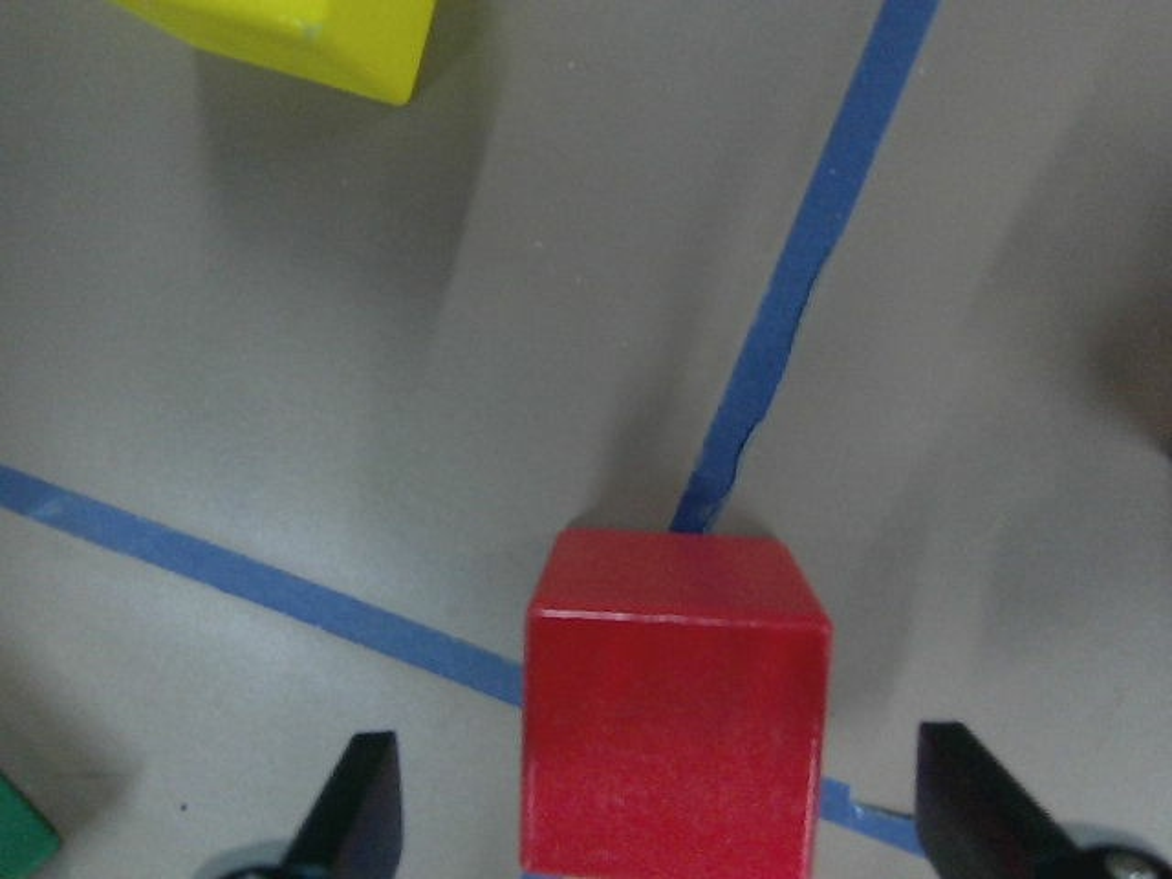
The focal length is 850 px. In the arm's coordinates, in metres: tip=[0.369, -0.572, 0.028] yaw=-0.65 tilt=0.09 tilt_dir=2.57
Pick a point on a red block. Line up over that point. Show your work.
Red block: at (678, 654)
Going straight down, the gripper lands at: (654, 751)
Gap right in the picture ~ 0.005 m
Gap up in the picture ~ 0.026 m
Picture right, in the arm's axes = (cos(yaw), sin(yaw)) = (cos(-0.65), sin(-0.65)) = (0.796, -0.605)
Picture up, in the arm's axes = (-sin(yaw), cos(yaw)) = (0.605, 0.796)
Move = gap right * picture right + gap up * picture up = 0.005 * (0.796, -0.605) + 0.026 * (0.605, 0.796) = (0.020, 0.018) m
Target = tip + move = (0.369, -0.572) + (0.020, 0.018) = (0.389, -0.554) m
Length of the move = sqrt(0.020**2 + 0.018**2) = 0.027 m
Lined up already (within 0.02 m)? 0.027 >= 0.02, so no
